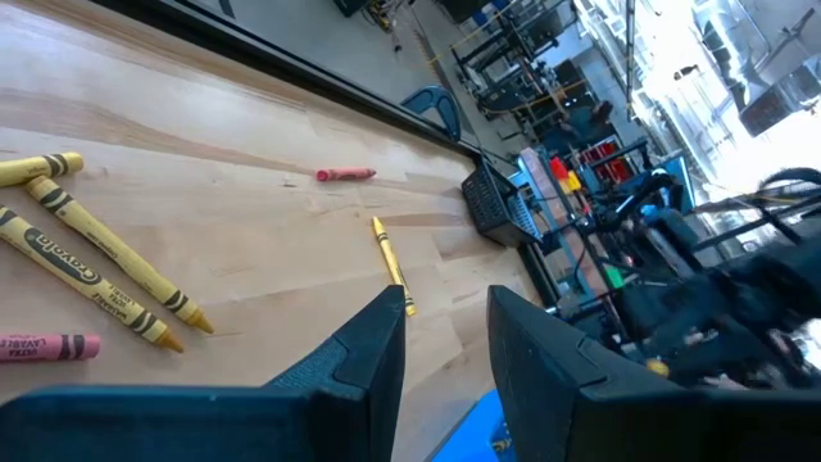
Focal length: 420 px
As seen from the camera, a string stretched from the gripper to the yellow crayon located at (46, 191) would run in which direction, right or left?
left
If the picture loses rows of pixels from its top, does the pink crayon located at (55, 347) outlast the yellow crayon located at (46, 191)?
yes
The yellow crayon located at (46, 191) lands on which side, right or left, if the image is flipped top-to-bottom?
left
